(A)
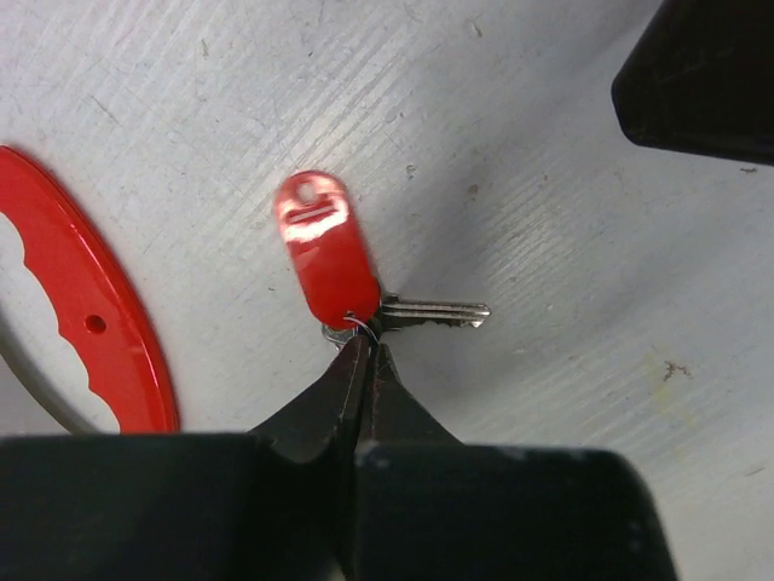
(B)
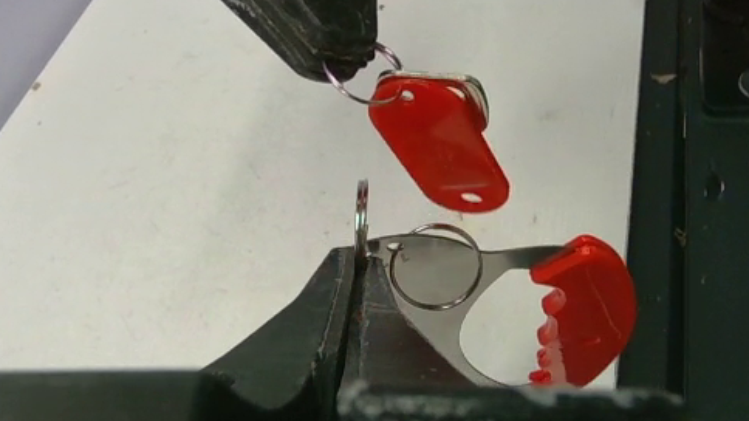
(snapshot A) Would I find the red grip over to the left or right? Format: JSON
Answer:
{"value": "left"}
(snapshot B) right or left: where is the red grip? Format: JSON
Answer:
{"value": "right"}
